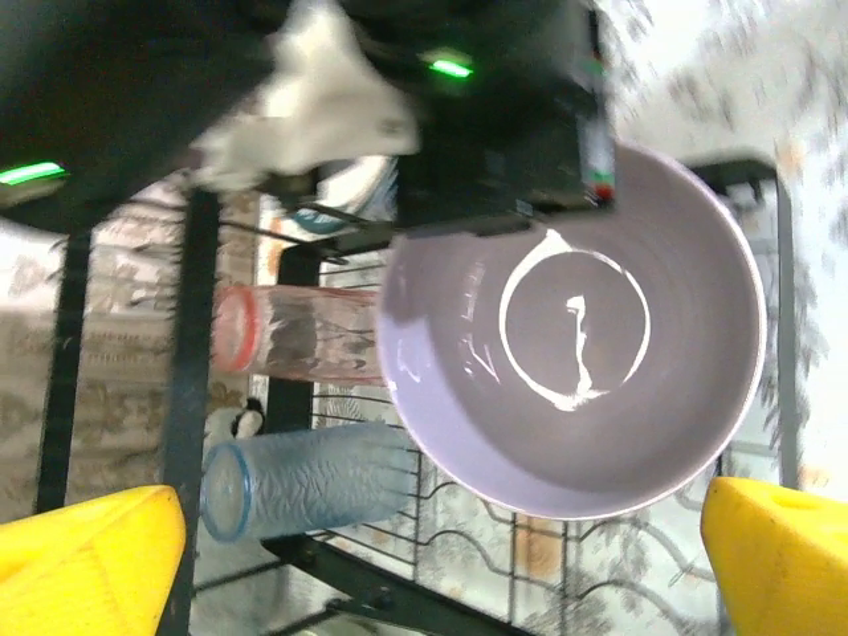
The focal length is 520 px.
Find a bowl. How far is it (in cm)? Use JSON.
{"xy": [573, 361], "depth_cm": 25.4}
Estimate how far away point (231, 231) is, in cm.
67.5
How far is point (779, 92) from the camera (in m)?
0.292
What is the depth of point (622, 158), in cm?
19.1
